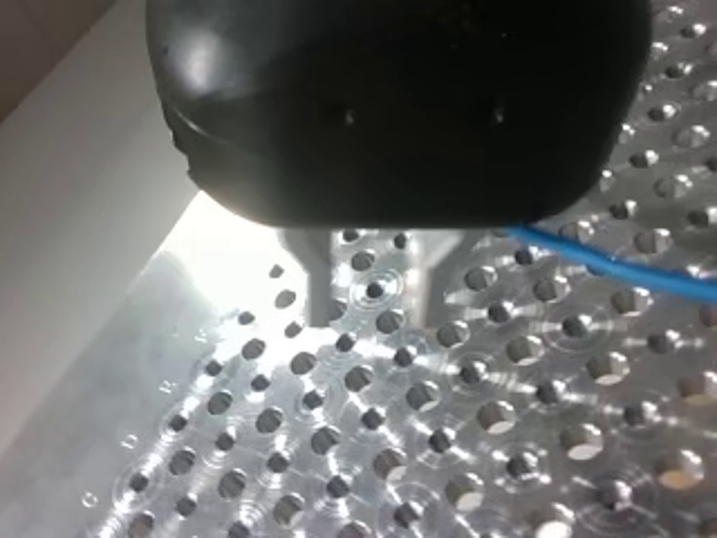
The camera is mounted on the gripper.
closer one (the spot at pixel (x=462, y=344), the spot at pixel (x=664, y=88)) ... The spot at pixel (x=462, y=344).
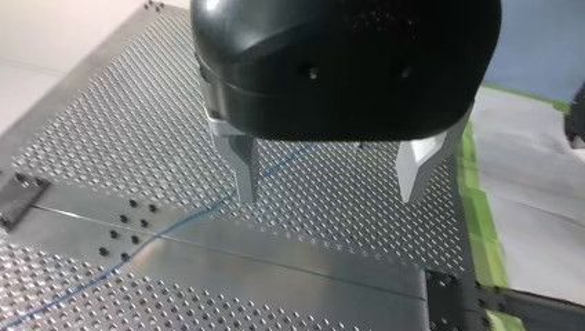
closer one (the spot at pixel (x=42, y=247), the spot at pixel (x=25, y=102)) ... The spot at pixel (x=42, y=247).
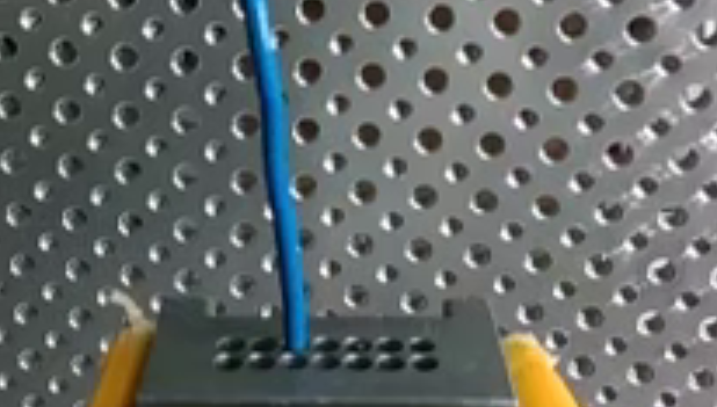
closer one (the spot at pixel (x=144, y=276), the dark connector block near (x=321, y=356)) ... The dark connector block near (x=321, y=356).
